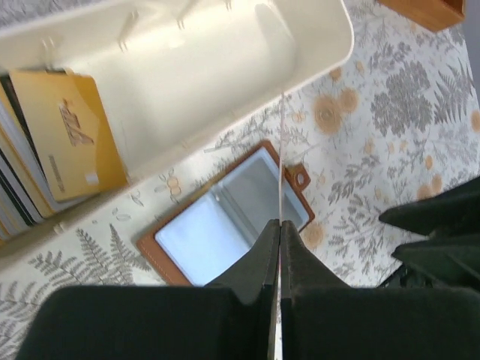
If the camera pans right, does the yellow card at pixel 60,100 leave the frame later or earlier than whatever is at the centre right now?
Answer:
earlier
To push the yellow card at pixel 60,100 off the farther of the photo's left and right edges, which side of it do I poke, right or left?
Answer:
left
